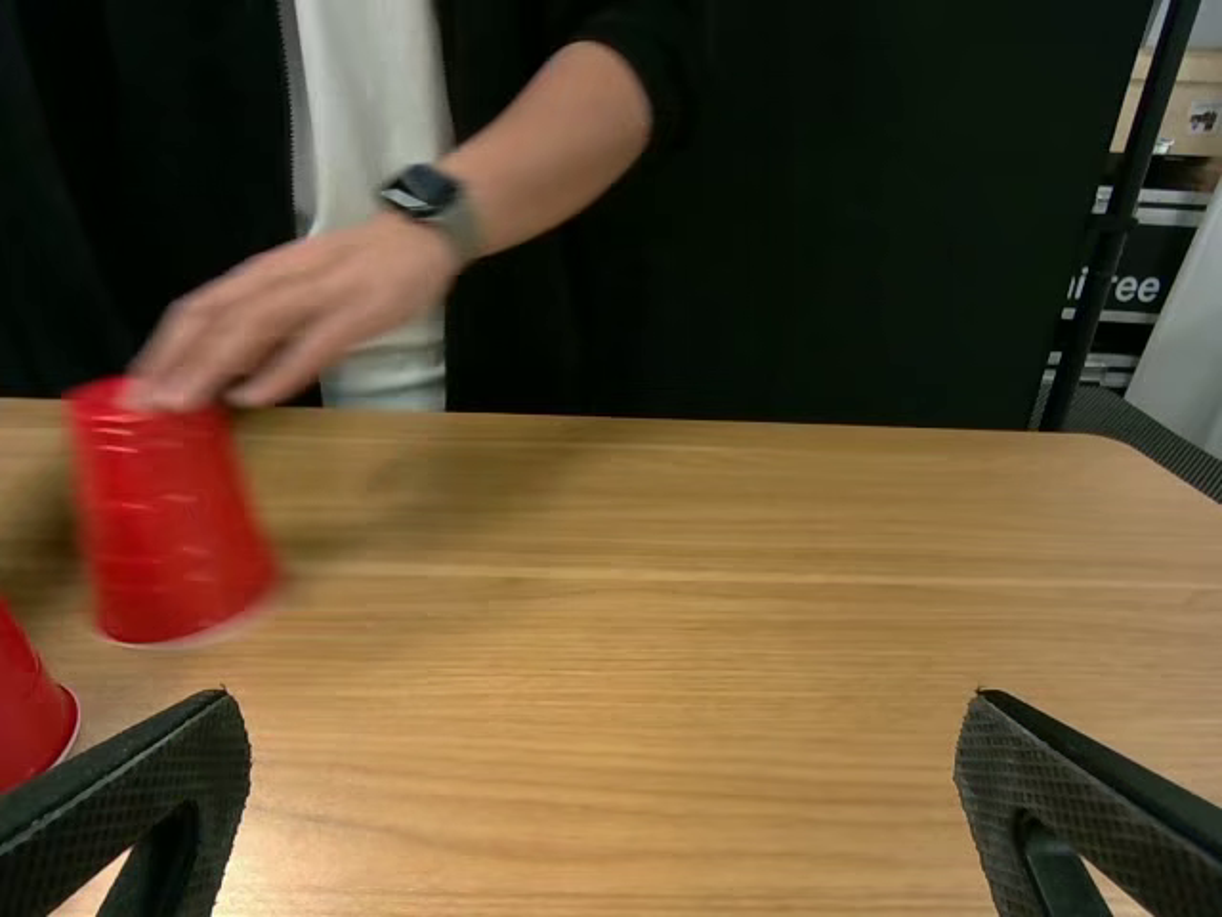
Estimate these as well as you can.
<question>Roughly how long would you say the red cup at pixel column 180, row 554 is, in cm?</question>
<answer>11.7 centimetres</answer>
<question>What's the depth of the red cup at pixel column 180, row 554 in this frame, in cm?</question>
<answer>35.8 centimetres</answer>
